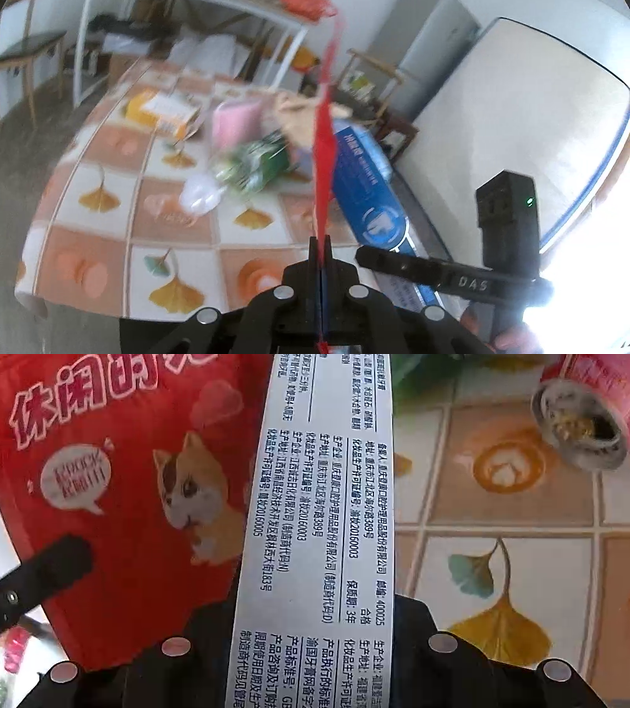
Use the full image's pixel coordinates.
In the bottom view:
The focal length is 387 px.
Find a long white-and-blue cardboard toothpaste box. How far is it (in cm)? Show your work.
Location: (315, 544)
Edge pixels: (241, 567), (393, 577)
Size in the image = sqrt((393 - 241)^2 + (577 - 567)^2) = 152 px
Actual size: about 3.4 cm
Distance = focal length * actual size / size in the image = 387 * 3.4 / 152 = 8.7 cm
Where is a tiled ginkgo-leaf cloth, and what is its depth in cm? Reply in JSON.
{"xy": [521, 569], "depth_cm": 17.0}
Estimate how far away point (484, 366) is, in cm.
26.7
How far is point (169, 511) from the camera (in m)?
0.145
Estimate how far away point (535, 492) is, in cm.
18.9
